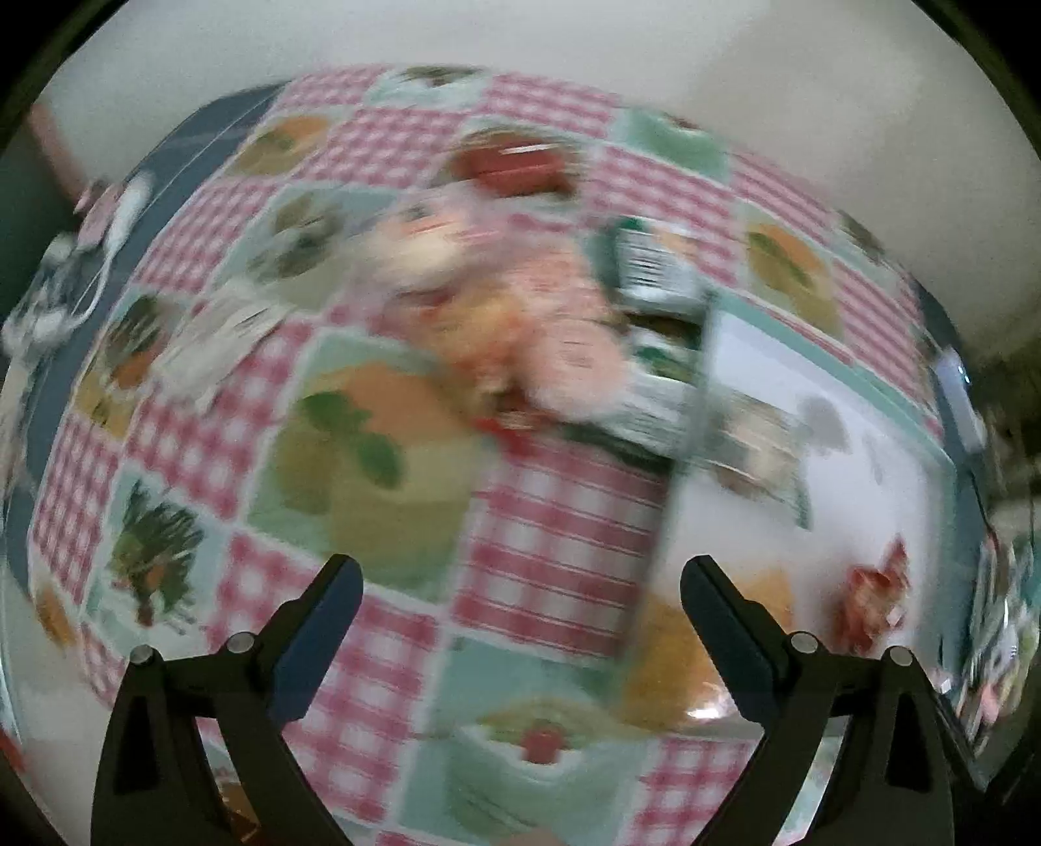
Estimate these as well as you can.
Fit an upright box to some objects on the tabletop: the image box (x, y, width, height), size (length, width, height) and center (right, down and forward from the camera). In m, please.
- clear plastic bag: [393, 275, 140, 148]; [0.078, 0.049, 0.036]; [-0.024, -0.041, 0.193] m
- clear plastic bag: [501, 235, 116, 88]; [0.084, 0.050, 0.037]; [0.010, -0.083, 0.210] m

